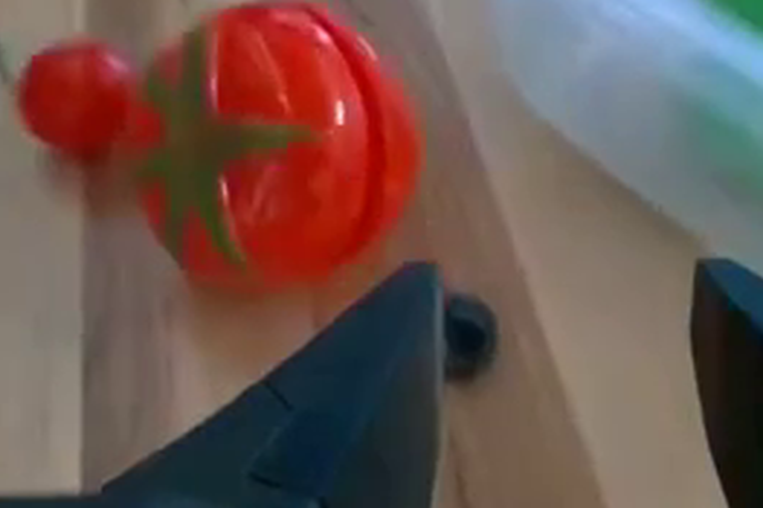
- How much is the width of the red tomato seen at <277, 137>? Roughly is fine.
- That'd be about 50 mm.
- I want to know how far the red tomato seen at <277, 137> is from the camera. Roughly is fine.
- It's about 159 mm away.
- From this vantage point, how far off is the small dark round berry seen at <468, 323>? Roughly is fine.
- Estimated at 177 mm.
